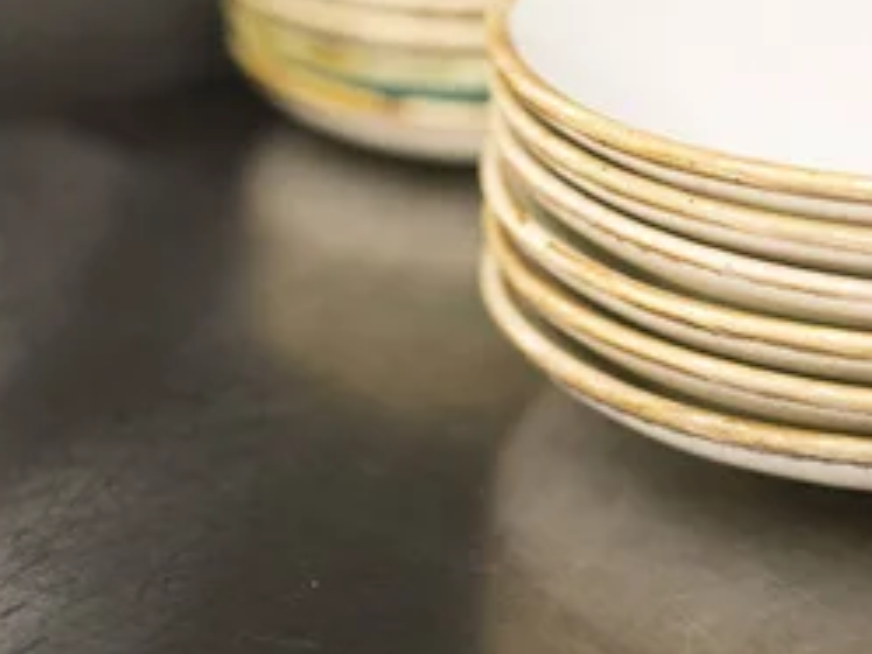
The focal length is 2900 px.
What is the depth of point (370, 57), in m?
1.04
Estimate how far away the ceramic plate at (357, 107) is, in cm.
105.7
